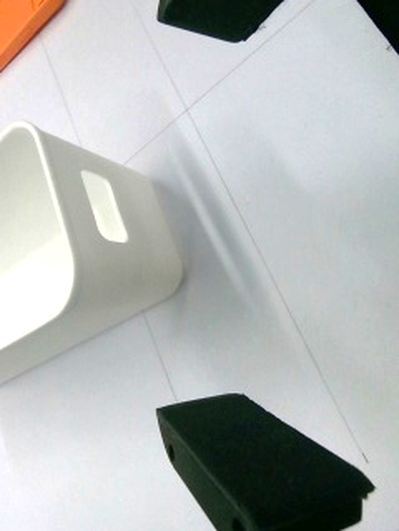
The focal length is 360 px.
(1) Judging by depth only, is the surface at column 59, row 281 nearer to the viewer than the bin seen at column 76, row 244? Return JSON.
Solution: {"value": false}
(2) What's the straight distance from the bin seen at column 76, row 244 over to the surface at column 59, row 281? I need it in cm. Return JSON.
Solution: {"value_cm": 15.4}
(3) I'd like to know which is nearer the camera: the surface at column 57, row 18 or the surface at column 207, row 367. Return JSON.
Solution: {"value": "surface at column 207, row 367"}
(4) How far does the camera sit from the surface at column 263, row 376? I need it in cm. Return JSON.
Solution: {"value_cm": 20.3}
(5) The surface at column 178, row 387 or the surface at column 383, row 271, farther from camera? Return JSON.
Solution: {"value": "surface at column 178, row 387"}
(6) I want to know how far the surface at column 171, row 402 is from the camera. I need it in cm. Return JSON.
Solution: {"value_cm": 23.6}
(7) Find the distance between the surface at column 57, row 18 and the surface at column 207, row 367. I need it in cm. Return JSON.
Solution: {"value_cm": 31.3}
